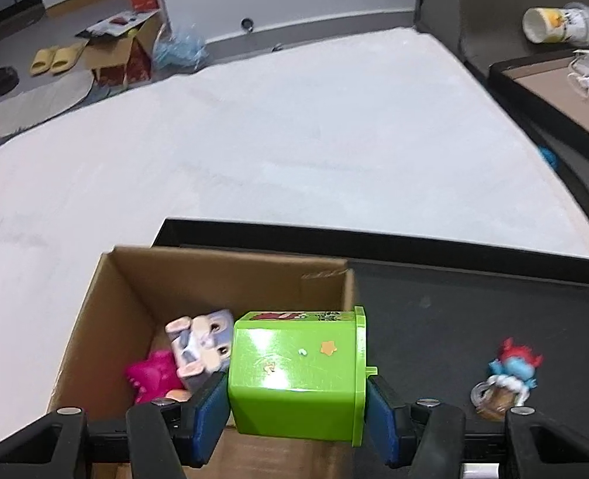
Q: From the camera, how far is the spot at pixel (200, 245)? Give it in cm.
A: 37.6 cm.
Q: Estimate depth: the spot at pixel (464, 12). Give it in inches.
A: 23.7 in.
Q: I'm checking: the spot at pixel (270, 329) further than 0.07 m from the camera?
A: Yes.
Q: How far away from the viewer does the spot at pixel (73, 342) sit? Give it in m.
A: 0.222 m.
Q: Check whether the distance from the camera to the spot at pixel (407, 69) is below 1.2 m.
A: Yes.
